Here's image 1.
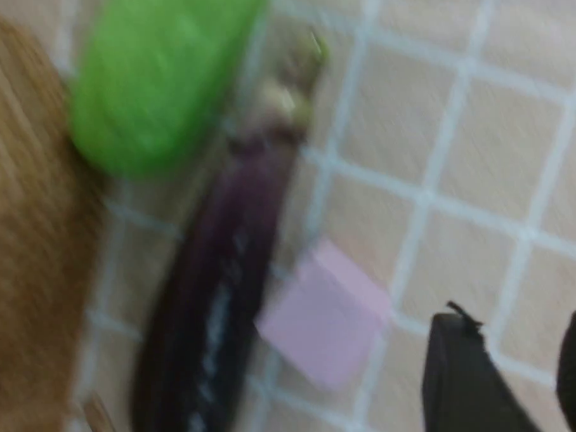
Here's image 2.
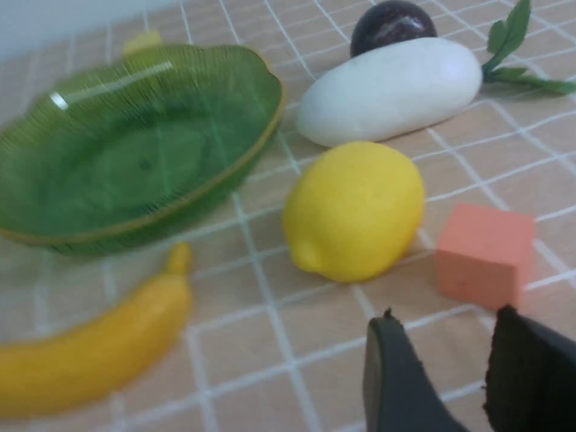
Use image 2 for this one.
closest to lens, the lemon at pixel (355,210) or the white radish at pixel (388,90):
lemon
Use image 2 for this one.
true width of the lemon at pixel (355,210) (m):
0.066
